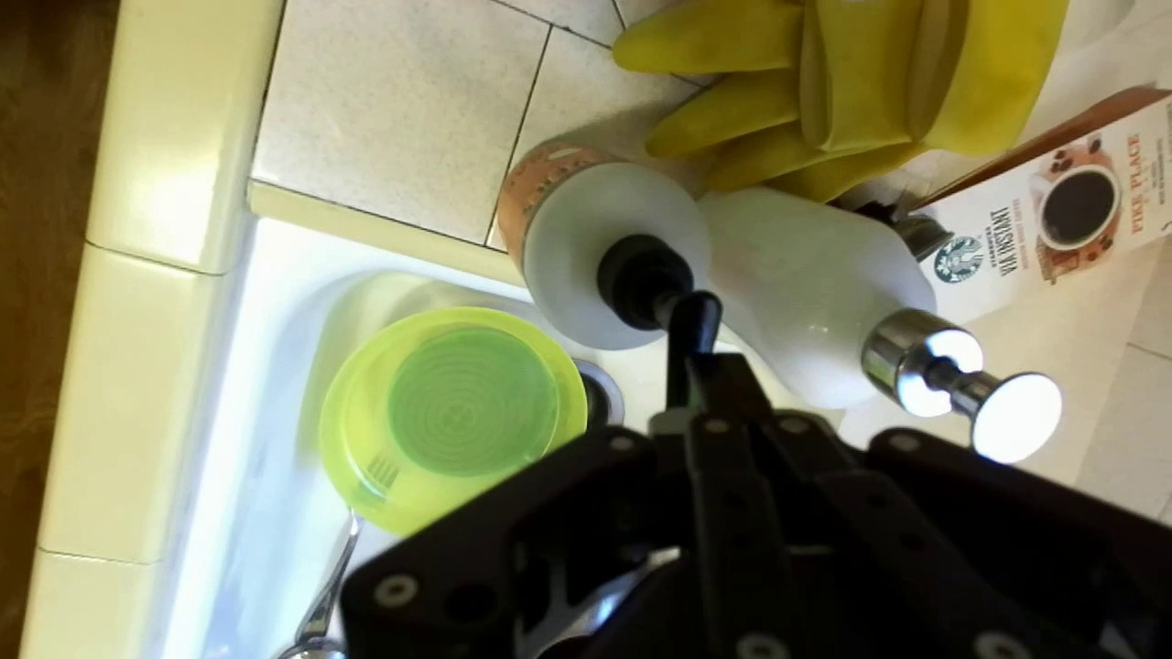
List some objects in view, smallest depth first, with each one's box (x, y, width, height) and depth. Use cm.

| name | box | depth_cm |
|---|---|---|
| white soap dispenser | [700, 188, 361, 274] | 23.8 |
| yellow rubber glove | [613, 0, 190, 75] | 29.2 |
| yellow rubber glove | [799, 0, 122, 150] | 30.1 |
| Starbucks coffee box | [914, 88, 258, 234] | 37.1 |
| green plastic bowl | [319, 308, 268, 227] | 48.3 |
| white sink | [159, 219, 507, 440] | 50.1 |

